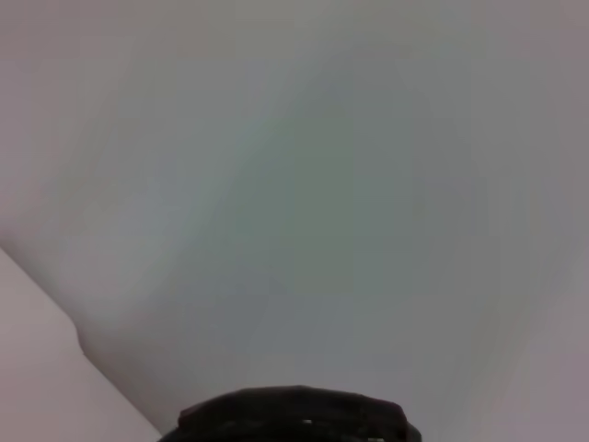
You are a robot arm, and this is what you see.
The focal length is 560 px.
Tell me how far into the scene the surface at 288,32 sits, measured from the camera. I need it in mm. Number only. 503
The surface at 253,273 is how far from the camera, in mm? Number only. 485
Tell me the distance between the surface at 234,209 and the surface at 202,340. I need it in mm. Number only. 120
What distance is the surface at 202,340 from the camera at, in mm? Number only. 496
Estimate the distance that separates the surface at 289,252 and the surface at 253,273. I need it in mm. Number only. 38
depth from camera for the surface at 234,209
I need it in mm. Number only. 501
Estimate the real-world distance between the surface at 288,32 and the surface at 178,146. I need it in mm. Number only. 148
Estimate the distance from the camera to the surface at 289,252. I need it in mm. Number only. 475
